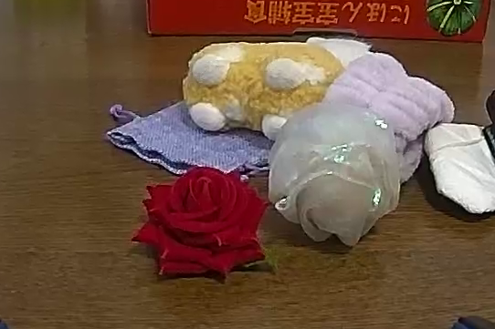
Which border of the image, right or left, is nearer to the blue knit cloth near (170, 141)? left
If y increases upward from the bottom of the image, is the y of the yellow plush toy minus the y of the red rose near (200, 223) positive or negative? positive
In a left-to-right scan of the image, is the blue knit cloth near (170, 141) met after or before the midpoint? before
